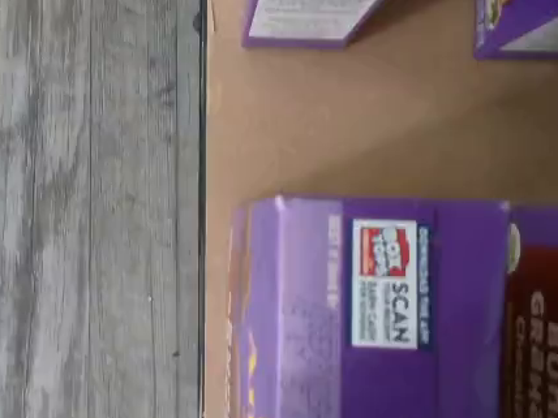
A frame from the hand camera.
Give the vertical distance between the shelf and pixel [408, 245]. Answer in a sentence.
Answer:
Its height is 20.3cm.
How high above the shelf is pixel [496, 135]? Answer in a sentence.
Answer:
Its height is 0.0cm.
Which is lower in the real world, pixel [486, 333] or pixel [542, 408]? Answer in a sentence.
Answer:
Pixel [542, 408] is lower.
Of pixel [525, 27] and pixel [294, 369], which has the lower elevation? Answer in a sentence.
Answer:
Pixel [525, 27] is lower.
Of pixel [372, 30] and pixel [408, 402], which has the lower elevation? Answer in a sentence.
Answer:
Pixel [372, 30] is lower.
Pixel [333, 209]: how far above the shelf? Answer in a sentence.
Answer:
Its height is 20.2cm.
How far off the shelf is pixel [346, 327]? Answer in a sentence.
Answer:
Its height is 20.3cm.
